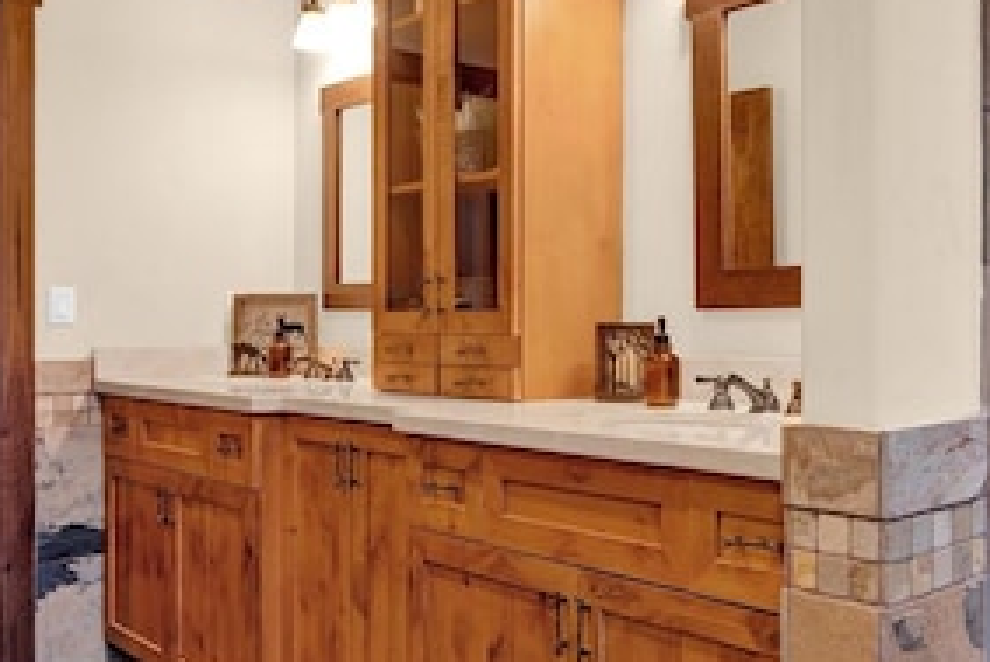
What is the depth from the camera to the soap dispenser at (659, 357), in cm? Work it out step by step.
Opposite edges: (661, 318), (661, 408)
Actual size across the view: about 21.2 cm
Size in the image = 408 - 318 = 90 px
Focal length: about 1090 px
Depth = focal length * actual size / size in the image = 1090 * 21.2 / 90 = 256.8 cm
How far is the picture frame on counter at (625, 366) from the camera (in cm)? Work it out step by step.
Opposite edges: (625, 321), (625, 402)
Actual size across the view: about 19.9 cm
Size in the image = 402 - 321 = 81 px
Depth = focal length * actual size / size in the image = 1090 * 19.9 / 81 = 267.8 cm
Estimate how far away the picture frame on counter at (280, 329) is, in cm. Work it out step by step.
Opposite edges: (229, 334), (319, 334)
Actual size across the view: about 31.4 cm
Size in the image = 319 - 229 = 90 px
Depth = focal length * actual size / size in the image = 1090 * 31.4 / 90 = 380.3 cm
